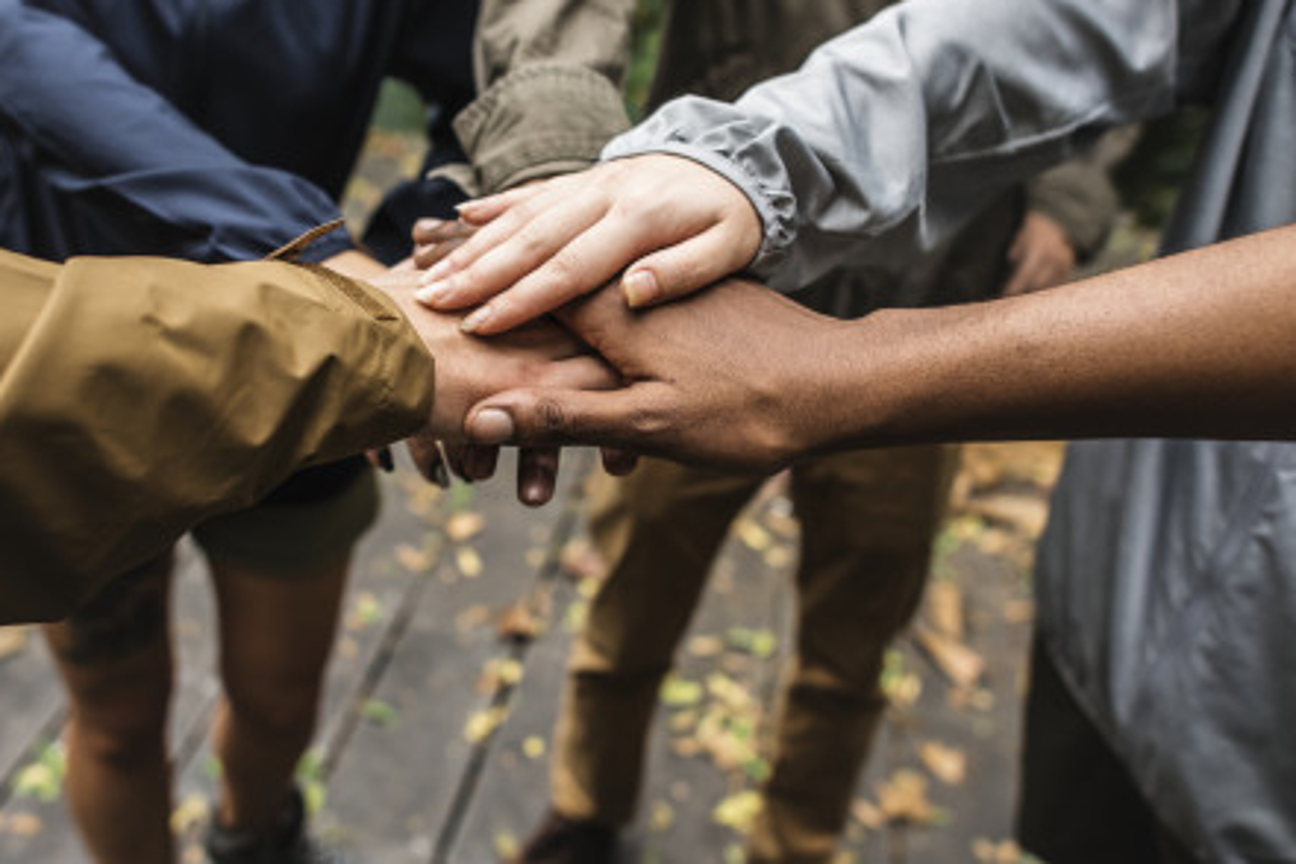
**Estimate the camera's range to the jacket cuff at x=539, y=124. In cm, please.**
The jacket cuff at x=539, y=124 is at a depth of 94.6 centimeters.

